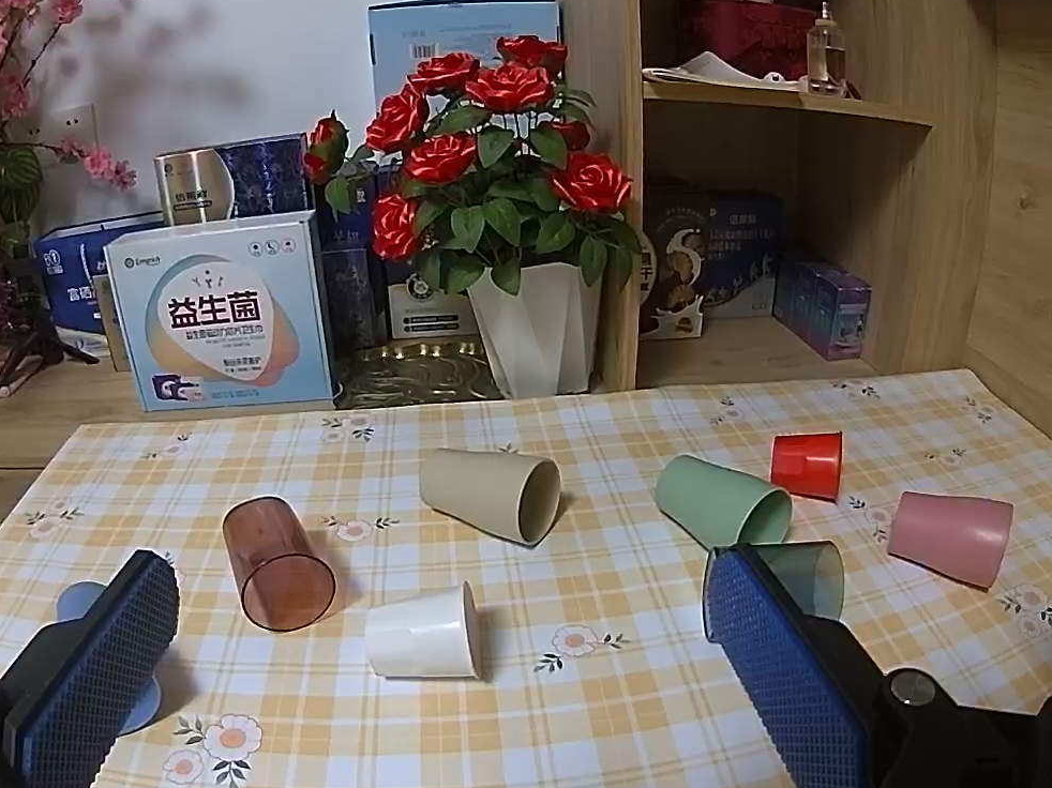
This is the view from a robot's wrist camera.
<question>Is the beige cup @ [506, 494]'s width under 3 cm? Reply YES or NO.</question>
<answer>NO</answer>
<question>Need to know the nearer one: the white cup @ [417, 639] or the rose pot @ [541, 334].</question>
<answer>The white cup, I think.</answer>
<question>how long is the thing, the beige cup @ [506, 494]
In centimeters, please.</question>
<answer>I make the beige cup @ [506, 494] about 11.9 cm.</answer>
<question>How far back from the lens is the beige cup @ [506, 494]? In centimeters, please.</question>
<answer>That's 49.6 cm.</answer>
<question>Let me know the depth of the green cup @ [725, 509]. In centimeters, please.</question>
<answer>I'd estimate 45.4 cm.</answer>
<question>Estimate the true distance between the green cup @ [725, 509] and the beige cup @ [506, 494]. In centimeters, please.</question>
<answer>~16.9 cm</answer>
